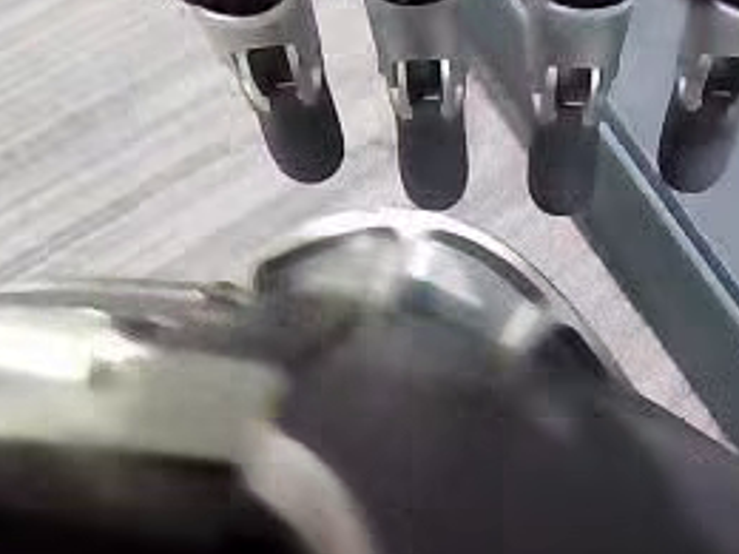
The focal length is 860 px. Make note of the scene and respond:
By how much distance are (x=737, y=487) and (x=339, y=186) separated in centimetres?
53.4

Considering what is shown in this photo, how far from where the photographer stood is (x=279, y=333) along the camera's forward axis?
0.562 feet

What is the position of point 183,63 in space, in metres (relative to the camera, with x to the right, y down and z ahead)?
(-0.123, -0.144, 0.661)

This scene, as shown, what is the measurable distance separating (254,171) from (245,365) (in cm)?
49.2

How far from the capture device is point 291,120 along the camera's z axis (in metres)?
0.15

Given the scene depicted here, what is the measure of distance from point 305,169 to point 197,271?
477mm

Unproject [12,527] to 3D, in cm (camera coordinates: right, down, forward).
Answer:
(-4.9, 3.5, 12.8)

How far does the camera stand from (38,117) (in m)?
0.65

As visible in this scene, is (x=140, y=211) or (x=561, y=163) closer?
(x=561, y=163)

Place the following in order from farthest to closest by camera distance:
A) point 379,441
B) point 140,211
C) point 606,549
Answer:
point 140,211 → point 379,441 → point 606,549

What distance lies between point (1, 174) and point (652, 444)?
0.58 meters

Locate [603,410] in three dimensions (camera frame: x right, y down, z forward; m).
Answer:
(0.044, 0.025, 0.157)

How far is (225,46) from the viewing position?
0.14m

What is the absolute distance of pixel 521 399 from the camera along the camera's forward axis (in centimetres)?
15.9

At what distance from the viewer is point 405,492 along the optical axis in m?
0.13

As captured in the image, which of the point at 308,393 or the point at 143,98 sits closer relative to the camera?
the point at 308,393

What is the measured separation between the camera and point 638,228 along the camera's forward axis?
0.57 metres

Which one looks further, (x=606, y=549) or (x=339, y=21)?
(x=339, y=21)

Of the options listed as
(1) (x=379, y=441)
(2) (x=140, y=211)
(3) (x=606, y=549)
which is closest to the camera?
(3) (x=606, y=549)

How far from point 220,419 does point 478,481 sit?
0.05m

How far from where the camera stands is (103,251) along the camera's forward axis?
0.63 metres

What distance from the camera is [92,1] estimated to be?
26.24 inches

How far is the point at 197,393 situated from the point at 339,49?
1.787ft
